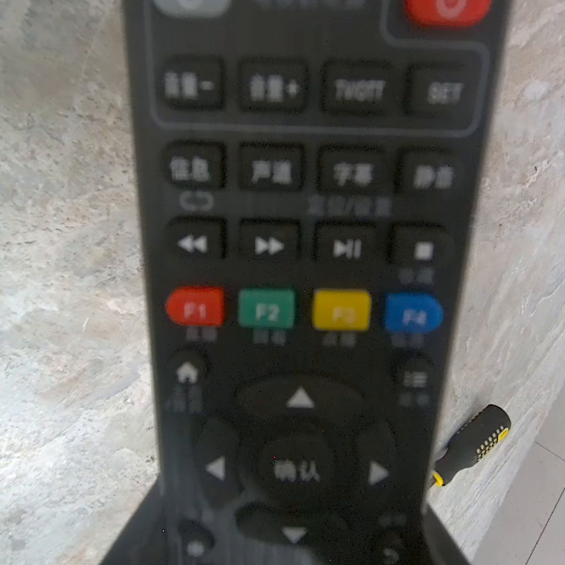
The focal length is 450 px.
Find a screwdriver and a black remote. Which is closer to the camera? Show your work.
Screwdriver: pixel (484, 430), depth ~ 41.5 cm
Black remote: pixel (315, 16), depth ~ 5.1 cm
Comparison: 5.1 < 41.5
Answer: black remote
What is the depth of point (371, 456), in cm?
6.7
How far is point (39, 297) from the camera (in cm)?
14.9
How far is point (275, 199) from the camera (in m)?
0.057
